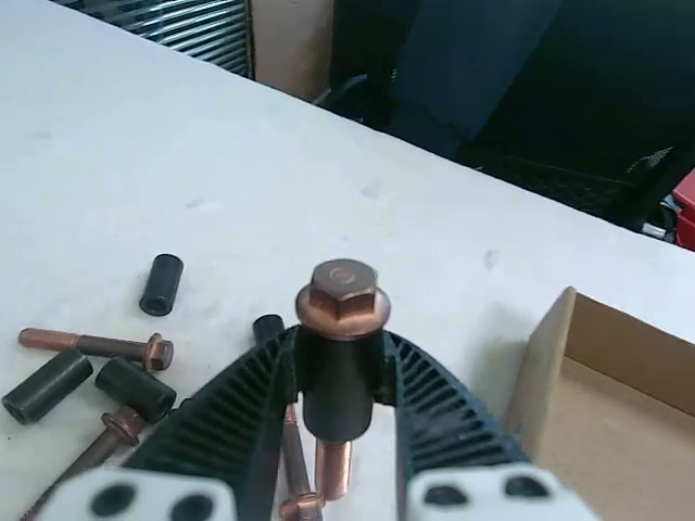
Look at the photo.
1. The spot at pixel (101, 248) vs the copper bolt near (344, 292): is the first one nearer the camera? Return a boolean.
false
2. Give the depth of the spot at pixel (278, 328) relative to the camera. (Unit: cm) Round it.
roughly 27 cm
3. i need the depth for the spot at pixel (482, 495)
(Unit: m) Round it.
roughly 0.07 m
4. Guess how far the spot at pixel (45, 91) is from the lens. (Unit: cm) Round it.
roughly 44 cm
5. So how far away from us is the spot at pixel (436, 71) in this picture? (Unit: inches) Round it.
roughly 19 in
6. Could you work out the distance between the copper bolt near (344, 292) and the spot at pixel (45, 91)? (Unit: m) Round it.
roughly 0.46 m
